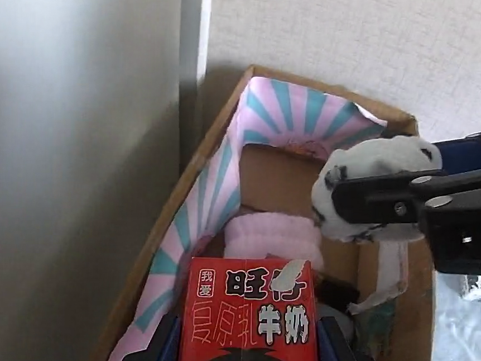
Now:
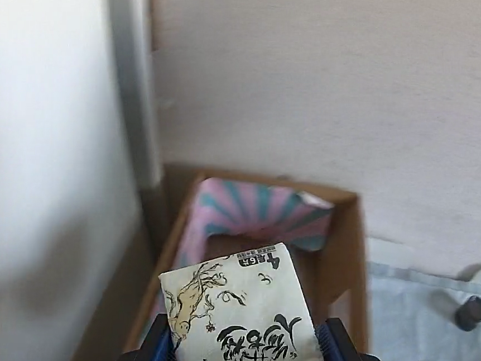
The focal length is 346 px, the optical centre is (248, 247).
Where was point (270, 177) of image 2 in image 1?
[325, 84]
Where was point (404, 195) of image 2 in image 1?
[461, 127]
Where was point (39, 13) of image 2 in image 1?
out of view
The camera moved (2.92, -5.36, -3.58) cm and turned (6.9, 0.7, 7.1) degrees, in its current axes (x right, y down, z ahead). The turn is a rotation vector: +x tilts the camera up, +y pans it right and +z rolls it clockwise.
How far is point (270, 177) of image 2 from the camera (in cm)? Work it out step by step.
Match in image 1: (325, 84)
Lens distortion: too large to triangulate
Depth by eye ≈ 36.1 cm
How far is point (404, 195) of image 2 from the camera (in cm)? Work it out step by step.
Match in image 1: (461, 127)
Lens distortion: too large to triangulate
Depth by eye ≈ 32.7 cm
